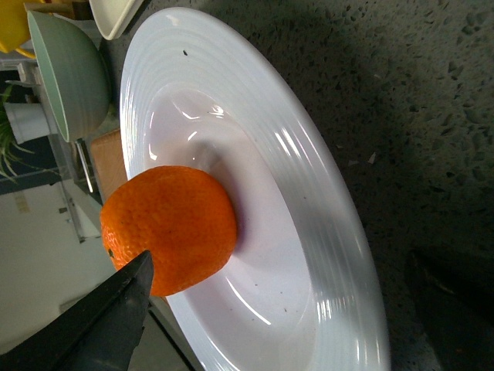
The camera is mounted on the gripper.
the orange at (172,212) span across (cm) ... 7
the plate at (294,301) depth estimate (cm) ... 16
